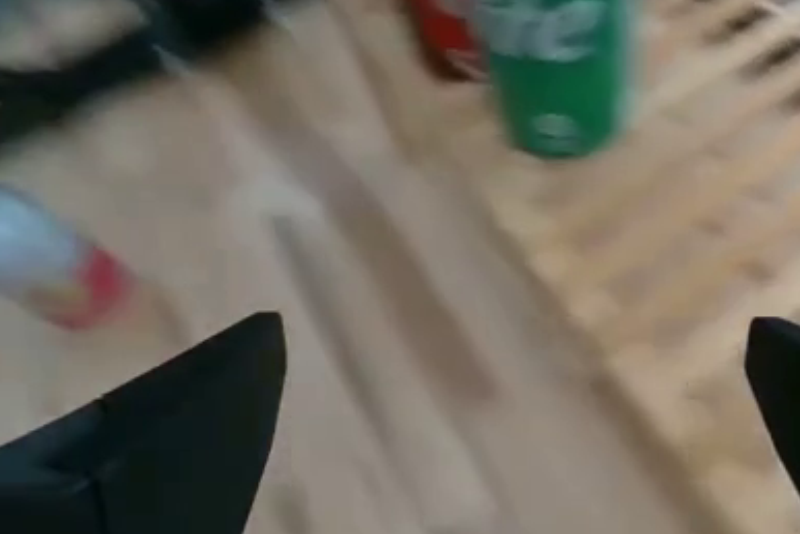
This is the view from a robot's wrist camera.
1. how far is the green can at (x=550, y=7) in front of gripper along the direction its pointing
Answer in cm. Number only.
14.4
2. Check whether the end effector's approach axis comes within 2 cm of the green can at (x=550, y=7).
Nope.
